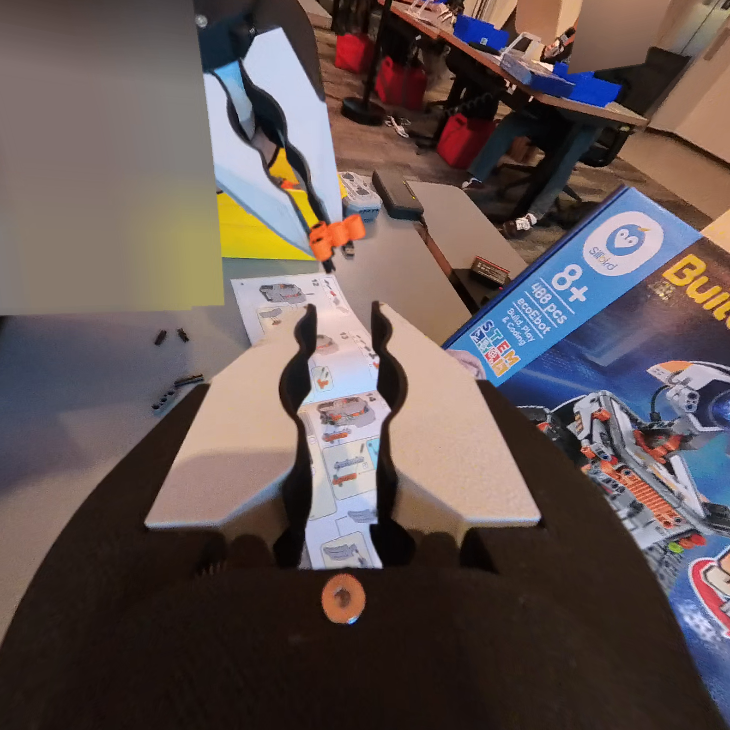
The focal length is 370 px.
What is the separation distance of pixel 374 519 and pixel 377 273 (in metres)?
0.318

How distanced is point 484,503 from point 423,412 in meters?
0.024

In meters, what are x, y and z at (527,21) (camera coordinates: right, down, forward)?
(0.906, -1.925, 1.983)

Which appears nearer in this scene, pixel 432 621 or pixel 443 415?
pixel 432 621

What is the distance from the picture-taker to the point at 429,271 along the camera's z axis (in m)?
0.540

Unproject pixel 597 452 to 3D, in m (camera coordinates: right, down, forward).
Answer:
(0.154, 0.057, 0.259)

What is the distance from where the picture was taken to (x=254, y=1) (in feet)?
0.516

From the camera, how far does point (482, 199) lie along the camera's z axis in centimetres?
253.7

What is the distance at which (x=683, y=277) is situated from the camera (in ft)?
0.776

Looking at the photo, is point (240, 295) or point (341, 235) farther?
point (240, 295)

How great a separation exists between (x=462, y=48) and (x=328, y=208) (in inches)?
109.80

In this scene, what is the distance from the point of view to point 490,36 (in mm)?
2193

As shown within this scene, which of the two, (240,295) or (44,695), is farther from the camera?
(240,295)

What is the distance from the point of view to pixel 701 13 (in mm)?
4773

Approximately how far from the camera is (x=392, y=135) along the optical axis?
114.27 inches

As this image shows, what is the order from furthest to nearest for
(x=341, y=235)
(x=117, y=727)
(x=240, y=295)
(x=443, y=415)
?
(x=240, y=295) → (x=341, y=235) → (x=443, y=415) → (x=117, y=727)

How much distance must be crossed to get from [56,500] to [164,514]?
26.0 centimetres

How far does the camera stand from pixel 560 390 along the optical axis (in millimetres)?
280

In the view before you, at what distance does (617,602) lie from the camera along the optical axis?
0.188ft

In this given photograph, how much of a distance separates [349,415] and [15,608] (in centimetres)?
24.4

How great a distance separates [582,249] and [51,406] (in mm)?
425

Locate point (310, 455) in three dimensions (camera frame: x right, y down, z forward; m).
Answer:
(-0.045, 0.072, 0.309)

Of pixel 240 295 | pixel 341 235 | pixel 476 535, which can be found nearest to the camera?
pixel 476 535
